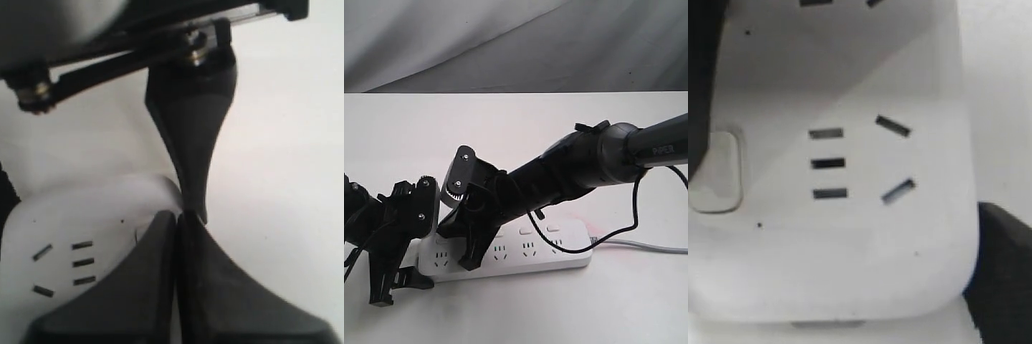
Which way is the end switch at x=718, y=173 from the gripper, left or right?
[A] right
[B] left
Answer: [B]
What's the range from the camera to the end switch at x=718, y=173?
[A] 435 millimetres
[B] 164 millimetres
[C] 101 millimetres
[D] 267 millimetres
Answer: [C]
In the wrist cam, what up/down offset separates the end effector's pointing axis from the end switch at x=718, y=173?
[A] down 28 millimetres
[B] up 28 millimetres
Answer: [B]
